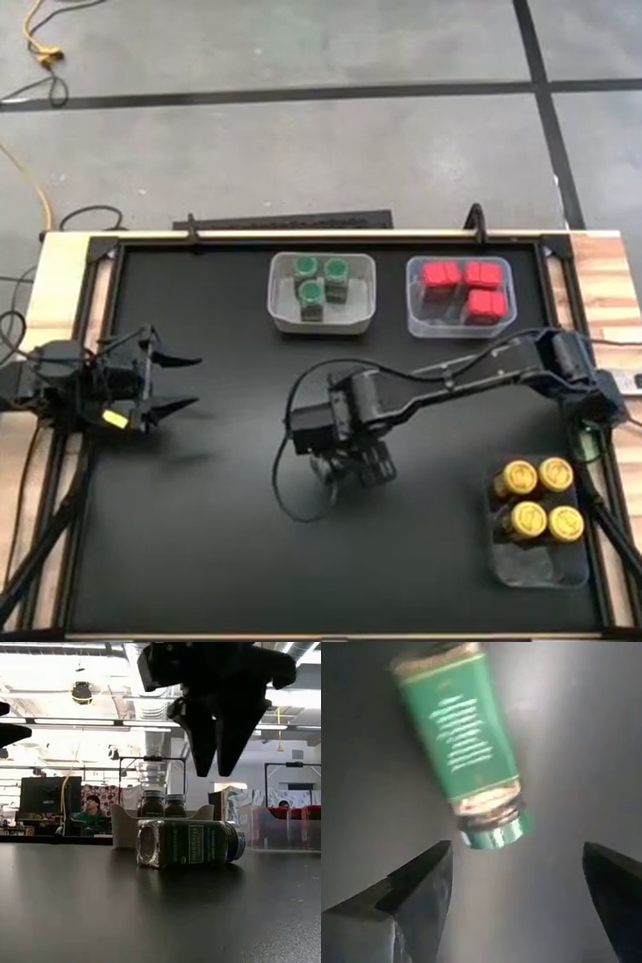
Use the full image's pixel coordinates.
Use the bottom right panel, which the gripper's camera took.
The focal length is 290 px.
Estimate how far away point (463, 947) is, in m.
0.235
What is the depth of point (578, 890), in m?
0.233
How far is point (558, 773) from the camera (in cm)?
19.6
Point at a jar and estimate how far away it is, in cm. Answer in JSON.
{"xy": [463, 740], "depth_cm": 13.4}
